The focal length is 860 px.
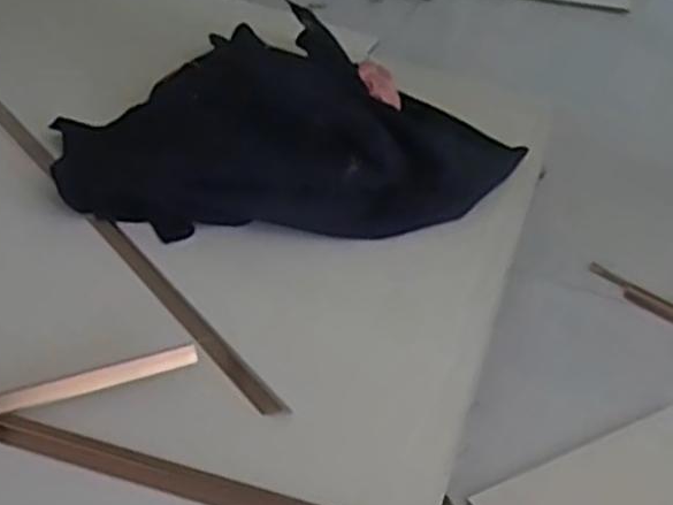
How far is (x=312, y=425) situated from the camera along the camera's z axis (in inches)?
31.66

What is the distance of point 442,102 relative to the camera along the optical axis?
1940 mm

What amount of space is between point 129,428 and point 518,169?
59.1 centimetres

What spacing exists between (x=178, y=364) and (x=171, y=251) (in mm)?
204

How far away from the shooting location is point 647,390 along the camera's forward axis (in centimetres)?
103.1

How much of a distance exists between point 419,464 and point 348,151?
39.1 cm

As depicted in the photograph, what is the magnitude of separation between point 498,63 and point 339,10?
38.4 cm

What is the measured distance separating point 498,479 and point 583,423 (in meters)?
0.130

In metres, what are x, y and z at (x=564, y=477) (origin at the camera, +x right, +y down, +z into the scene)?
(0.246, 0.244, 0.944)

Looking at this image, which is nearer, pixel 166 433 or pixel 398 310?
pixel 166 433

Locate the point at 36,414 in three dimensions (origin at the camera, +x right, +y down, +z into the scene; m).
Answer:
(-0.271, 0.147, 0.767)

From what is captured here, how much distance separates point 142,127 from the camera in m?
1.083

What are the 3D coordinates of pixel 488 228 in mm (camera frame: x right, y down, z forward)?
(179, -29, 1021)

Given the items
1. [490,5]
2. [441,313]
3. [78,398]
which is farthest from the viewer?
[490,5]

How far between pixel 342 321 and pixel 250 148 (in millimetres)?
264

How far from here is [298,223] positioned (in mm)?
1008

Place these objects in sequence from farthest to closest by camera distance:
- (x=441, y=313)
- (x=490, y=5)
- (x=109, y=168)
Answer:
(x=490, y=5) → (x=109, y=168) → (x=441, y=313)

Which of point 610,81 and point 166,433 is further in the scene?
point 610,81

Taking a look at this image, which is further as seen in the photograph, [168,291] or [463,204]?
[463,204]

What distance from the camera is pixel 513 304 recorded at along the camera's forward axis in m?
1.066

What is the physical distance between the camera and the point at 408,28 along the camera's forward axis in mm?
1840

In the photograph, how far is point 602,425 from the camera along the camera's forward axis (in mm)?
991

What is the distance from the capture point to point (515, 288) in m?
1.089
